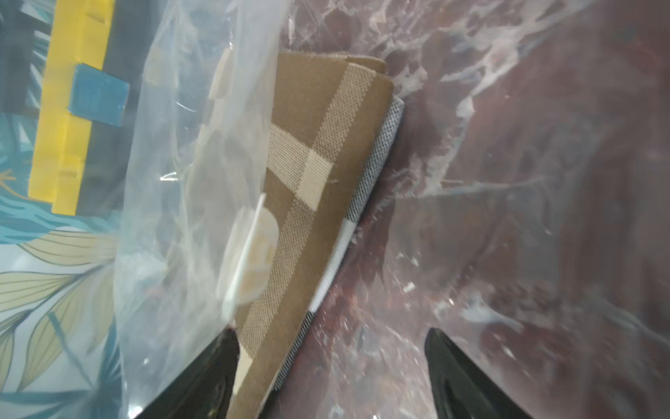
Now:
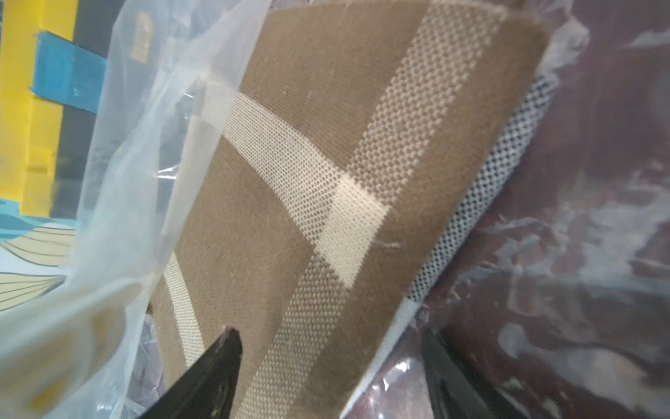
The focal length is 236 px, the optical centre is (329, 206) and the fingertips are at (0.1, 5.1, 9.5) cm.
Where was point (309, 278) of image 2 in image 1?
[293, 212]
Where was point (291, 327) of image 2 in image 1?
[283, 244]
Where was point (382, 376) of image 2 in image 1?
[340, 280]
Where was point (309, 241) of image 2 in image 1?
[292, 191]
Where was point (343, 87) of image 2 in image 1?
[309, 103]
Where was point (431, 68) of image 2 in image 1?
[349, 95]
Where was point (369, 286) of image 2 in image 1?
[325, 206]
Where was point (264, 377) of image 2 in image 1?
[268, 279]
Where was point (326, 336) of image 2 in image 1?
[304, 242]
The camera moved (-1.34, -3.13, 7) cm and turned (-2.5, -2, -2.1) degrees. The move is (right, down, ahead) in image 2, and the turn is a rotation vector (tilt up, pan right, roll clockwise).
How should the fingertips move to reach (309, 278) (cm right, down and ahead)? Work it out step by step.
Match in image 1: (293, 212)
Lens distortion: small
Without the rotation = (293, 212) rotated by (2.5, 2, 2.1) degrees = (301, 201)
Shift in y = 201 - 278 = -77 px
Pixels from centre = 201 - 206 = -5 px
Depth = (focal length * move down - pixels from centre * move ahead) / shift = (236 * (-3.13) - (-5) * 7) / (-77) = (-738.68 - (-35)) / (-77) = -703.68 / (-77) = 9.1 cm
Right of the camera: about -0.8 cm
Down from the camera: about 2.6 cm
From the fingertips = (right, down, depth) - fingertips = (-0.8, 2.6, 9.1) - (0.1, 5.1, 9.5) = (-0.9, -2.5, -0.4) cm
Between the fingers? no
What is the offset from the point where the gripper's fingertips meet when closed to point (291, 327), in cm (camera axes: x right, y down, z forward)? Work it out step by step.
Match in image 1: (283, 244)
Lens distortion: small
Without the rotation = (283, 244) rotated by (2.5, 2, 2.1) degrees = (291, 232)
Shift in y = 232 - 327 = -95 px
Pixels from centre = 232 - 206 = 26 px
Depth = (focal length * move down - pixels from centre * move ahead) / shift = (236 * (-3.13) - 26 * 7) / (-95) = (-738.68 - 182) / (-95) = -920.68 / (-95) = 9.7 cm
Right of the camera: about -1.5 cm
Down from the camera: about 4.7 cm
From the fingertips = (right, down, depth) - fingertips = (-1.5, 4.7, 9.7) - (0.1, 5.1, 9.5) = (-1.6, -0.4, 0.2) cm
Between the fingers? yes
